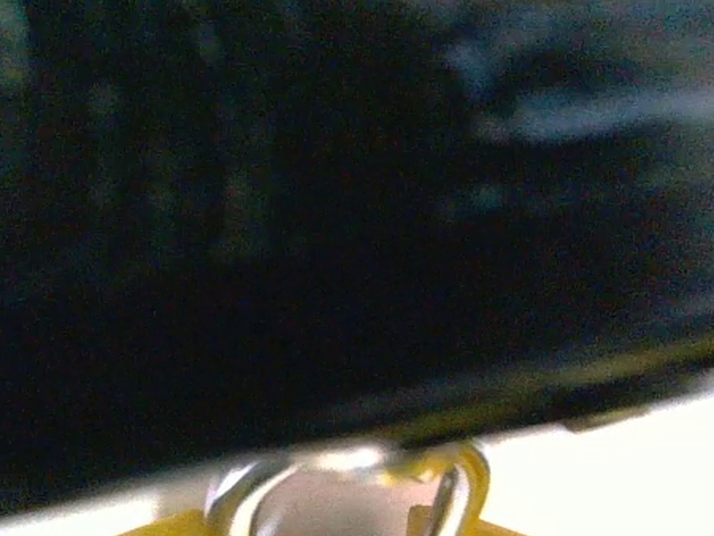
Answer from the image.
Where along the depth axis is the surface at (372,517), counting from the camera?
approx. 0.101 metres
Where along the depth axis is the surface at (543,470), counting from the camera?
approx. 0.109 metres
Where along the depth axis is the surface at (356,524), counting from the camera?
approx. 0.101 metres
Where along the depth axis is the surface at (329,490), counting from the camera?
approx. 0.101 metres
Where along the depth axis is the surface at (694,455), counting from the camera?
approx. 0.117 metres
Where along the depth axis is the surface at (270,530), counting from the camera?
approx. 0.098 metres
